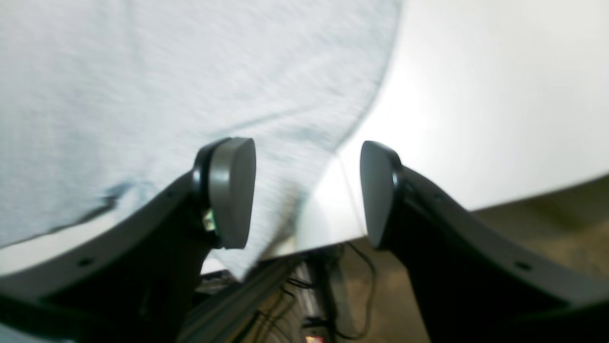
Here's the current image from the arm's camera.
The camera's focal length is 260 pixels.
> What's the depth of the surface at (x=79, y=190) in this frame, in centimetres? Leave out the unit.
25.2
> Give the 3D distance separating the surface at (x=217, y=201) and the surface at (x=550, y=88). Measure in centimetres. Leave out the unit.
18.8
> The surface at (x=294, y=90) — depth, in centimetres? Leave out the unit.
18.8
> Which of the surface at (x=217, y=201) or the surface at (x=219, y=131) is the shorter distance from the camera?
surface at (x=217, y=201)
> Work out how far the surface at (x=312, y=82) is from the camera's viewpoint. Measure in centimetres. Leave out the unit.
18.4
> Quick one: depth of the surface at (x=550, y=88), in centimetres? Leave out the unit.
14.7
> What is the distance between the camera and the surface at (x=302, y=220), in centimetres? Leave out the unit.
19.1
